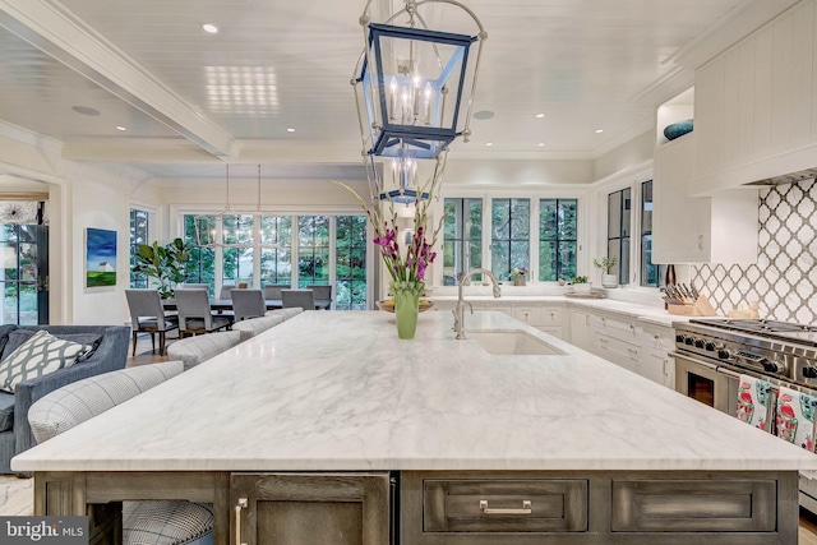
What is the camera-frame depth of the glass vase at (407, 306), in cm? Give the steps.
Edge pixels: (407, 281), (401, 339)
True size parallel to the image plane ≈ 27.8 cm
Size in pixels = sqrt((407 - 401)^2 + (339 - 281)^2) = 58 px
Focal length ≈ 410 px
Distance = focal length * true size / size in pixels = 410 * 27.8 / 58 = 196.5 cm
